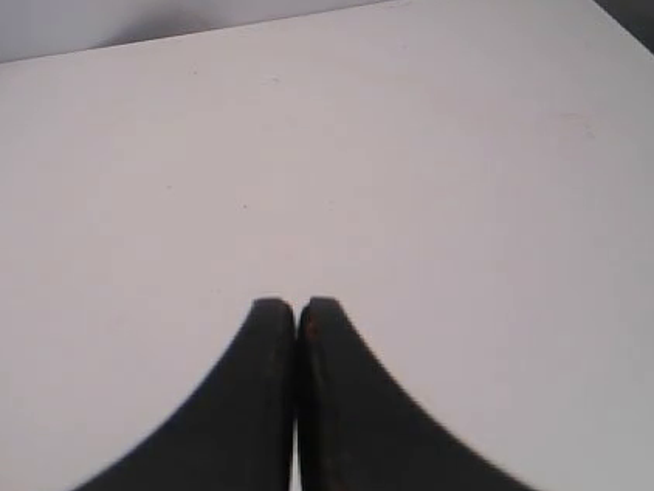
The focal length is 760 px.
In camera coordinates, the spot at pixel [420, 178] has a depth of 47.6cm.
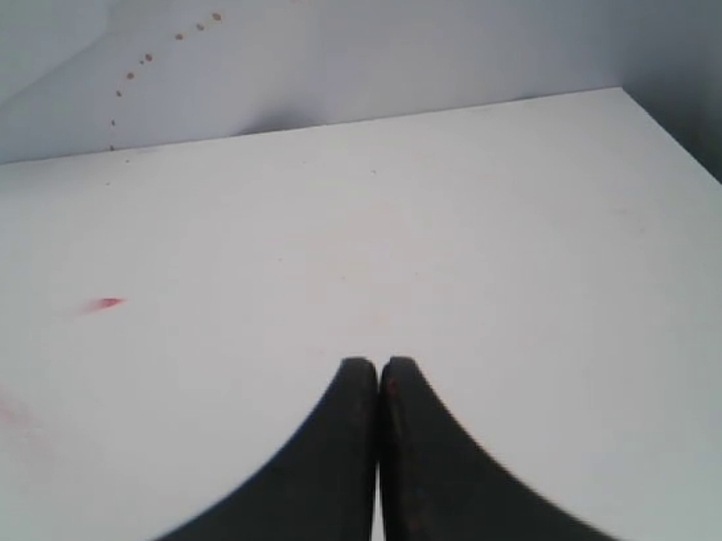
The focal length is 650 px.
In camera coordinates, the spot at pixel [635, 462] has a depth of 32.0cm.
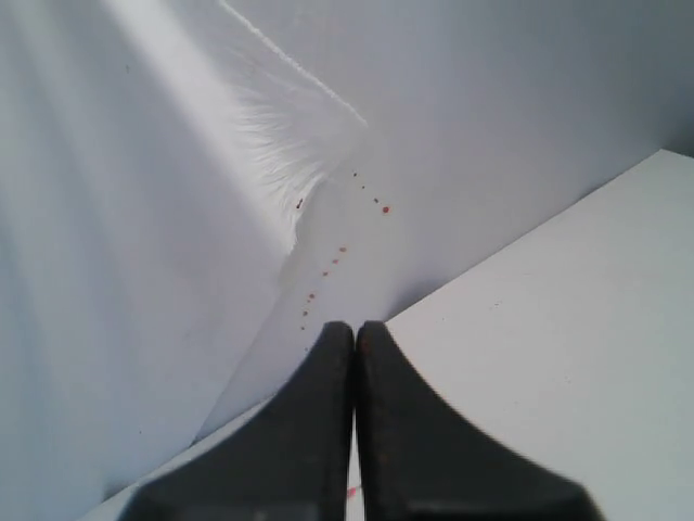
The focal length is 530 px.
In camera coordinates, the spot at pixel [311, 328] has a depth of 79.8cm.
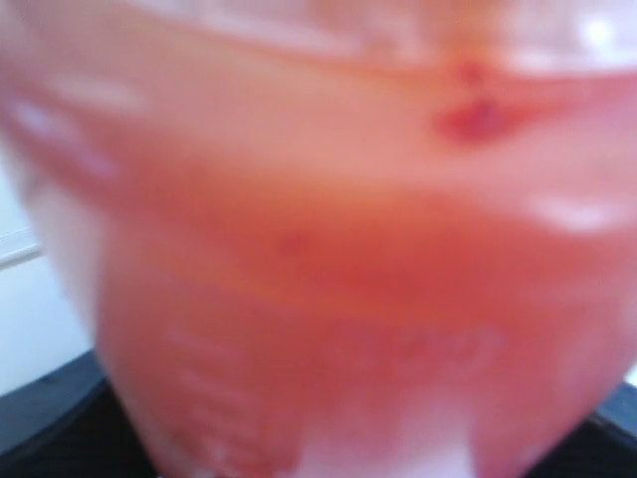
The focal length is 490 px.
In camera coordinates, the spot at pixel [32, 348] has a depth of 16.8cm.
